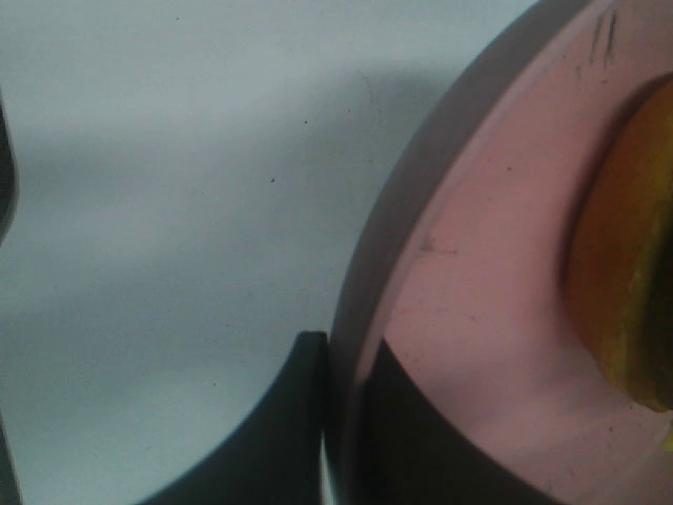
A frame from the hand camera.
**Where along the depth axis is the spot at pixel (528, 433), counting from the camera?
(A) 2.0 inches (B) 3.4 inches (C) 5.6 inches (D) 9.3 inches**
(C)

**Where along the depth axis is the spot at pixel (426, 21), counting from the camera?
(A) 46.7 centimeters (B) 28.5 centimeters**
(B)

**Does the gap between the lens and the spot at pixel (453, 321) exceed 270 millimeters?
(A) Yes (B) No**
(B)

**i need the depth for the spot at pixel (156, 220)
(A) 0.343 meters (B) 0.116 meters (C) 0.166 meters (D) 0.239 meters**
(D)

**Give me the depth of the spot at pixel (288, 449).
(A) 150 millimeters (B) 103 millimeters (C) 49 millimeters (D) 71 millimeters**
(D)

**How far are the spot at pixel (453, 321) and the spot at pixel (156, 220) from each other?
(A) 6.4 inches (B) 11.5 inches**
(A)

